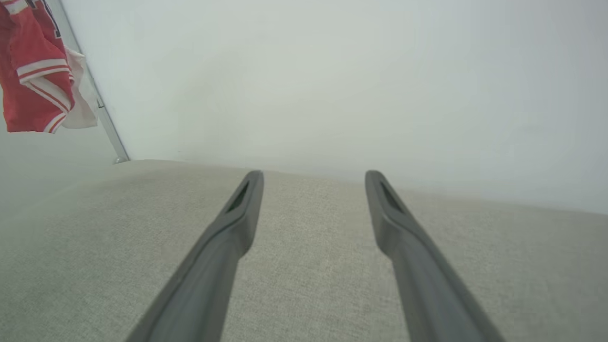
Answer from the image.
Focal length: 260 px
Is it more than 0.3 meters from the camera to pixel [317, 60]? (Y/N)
Y
